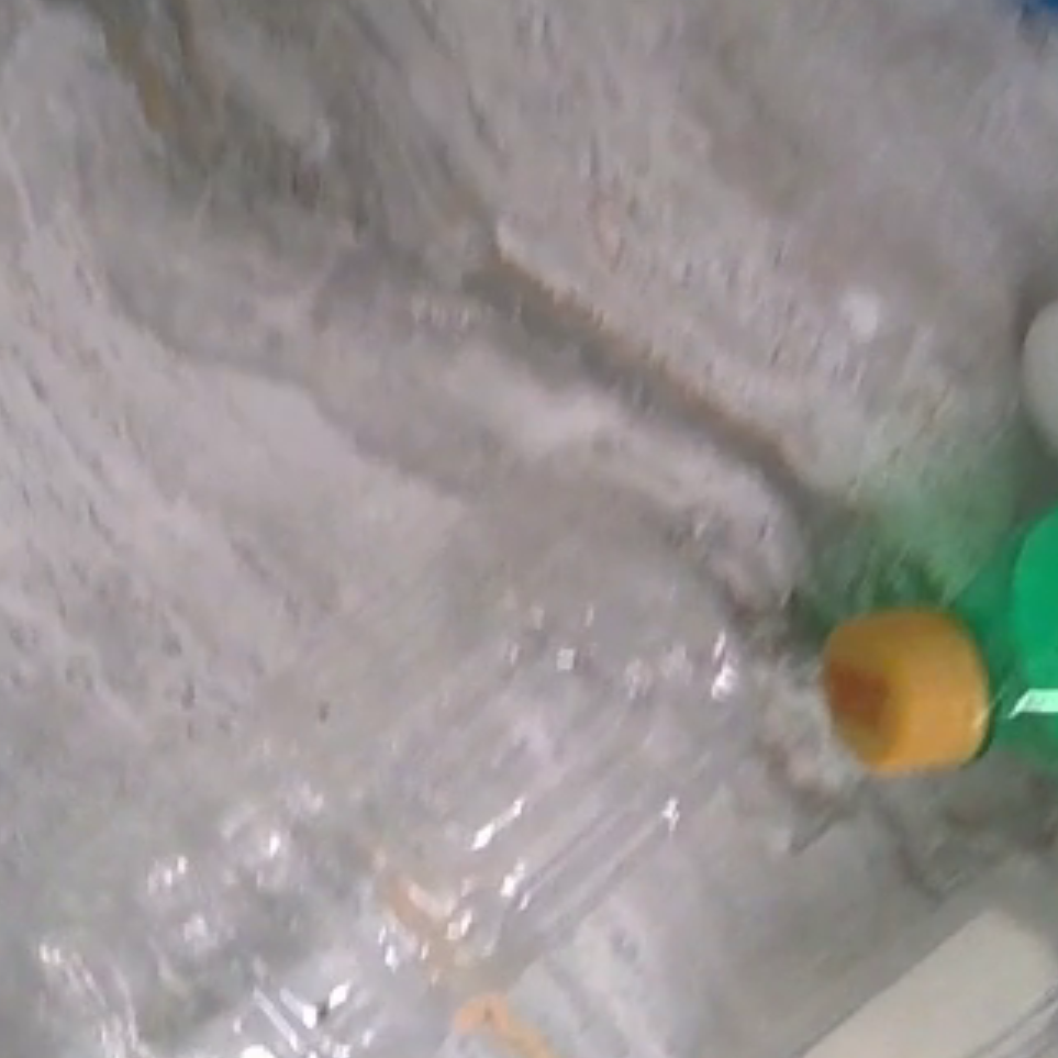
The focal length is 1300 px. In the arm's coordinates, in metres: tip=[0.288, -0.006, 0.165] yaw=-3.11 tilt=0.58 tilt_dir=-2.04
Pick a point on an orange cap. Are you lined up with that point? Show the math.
Orange cap: pixel (908, 693)
Spot straight below the gripper: (195, 662)
Offset right in the picture ≈ 0.125 m
Offset up in the picture ≈ -0.007 m
Picture right, in the arm's axes = (cos(yaw), sin(yaw)) = (cos(-3.11), sin(-3.11)) = (-1.000, -0.032)
Picture up, in the arm's axes = (-sin(yaw), cos(yaw)) = (0.032, -1.000)
Move = offset right · picture right + offset up · picture up = 0.125 · (-1.000, -0.032) + (-0.007) · (0.032, -1.000) = (-0.125, 0.003) m
Goal = tip + move = (0.288, -0.006) + (-0.125, 0.003) = (0.163, -0.003) m
Length of the move = √((-0.125)² + 0.003²) = 0.125 m
Lined up (within 0.02 m)? 0.125 ≥ 0.02, so no
